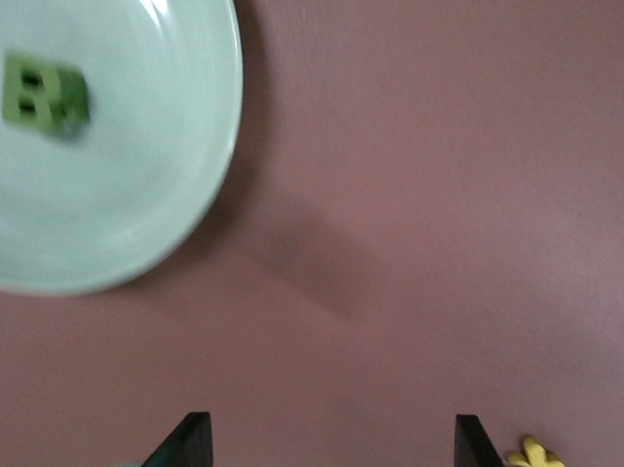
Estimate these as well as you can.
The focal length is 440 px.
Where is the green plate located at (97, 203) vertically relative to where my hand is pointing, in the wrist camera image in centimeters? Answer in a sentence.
The green plate is 9.3 centimeters up.
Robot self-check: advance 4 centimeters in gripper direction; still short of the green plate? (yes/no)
Yes.
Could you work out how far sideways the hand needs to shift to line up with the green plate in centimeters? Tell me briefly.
Just about 11.9 centimeters left.
